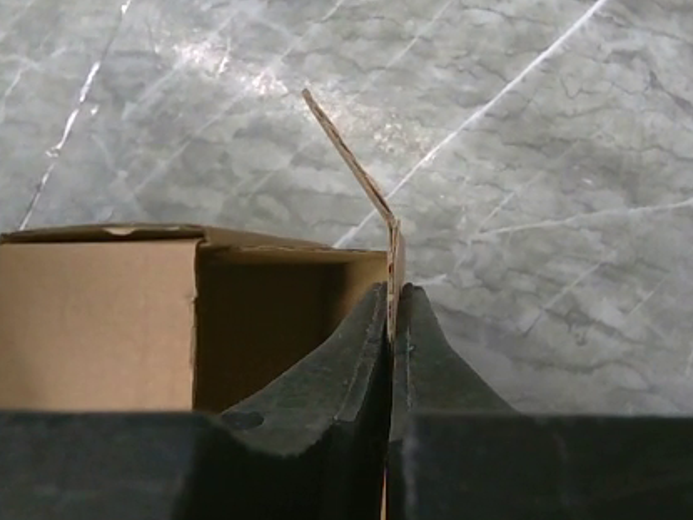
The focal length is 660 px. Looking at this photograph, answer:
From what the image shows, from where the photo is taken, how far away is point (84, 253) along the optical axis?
0.580 feet

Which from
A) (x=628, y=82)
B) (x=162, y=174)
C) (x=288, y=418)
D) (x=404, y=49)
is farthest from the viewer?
(x=162, y=174)

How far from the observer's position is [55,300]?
0.588 ft

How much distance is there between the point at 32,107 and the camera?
301 millimetres

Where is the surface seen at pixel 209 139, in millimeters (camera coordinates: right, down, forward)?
(-57, -51, 281)

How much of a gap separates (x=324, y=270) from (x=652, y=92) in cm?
14.5

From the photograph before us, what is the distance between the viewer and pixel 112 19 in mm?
292

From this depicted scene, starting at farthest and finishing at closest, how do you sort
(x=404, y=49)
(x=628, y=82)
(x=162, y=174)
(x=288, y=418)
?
(x=162, y=174) → (x=404, y=49) → (x=628, y=82) → (x=288, y=418)

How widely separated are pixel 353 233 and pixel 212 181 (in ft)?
0.210

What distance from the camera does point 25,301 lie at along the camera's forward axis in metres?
0.182

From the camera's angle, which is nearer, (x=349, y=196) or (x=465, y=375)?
(x=465, y=375)

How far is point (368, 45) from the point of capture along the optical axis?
26.6 centimetres

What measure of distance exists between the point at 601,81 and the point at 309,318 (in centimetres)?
14.7

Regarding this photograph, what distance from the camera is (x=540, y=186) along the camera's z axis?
0.818 feet

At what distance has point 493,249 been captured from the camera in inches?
9.97

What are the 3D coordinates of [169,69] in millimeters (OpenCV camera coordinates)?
(-75, -82, 286)

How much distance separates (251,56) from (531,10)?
0.117 metres

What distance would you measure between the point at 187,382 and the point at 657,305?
0.171 metres

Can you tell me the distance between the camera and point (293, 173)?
0.894 feet

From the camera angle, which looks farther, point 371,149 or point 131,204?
point 131,204

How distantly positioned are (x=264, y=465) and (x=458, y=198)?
22.1cm

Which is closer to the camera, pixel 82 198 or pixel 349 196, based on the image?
pixel 349 196

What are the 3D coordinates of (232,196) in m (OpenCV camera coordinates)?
(-0.047, -0.027, 0.278)
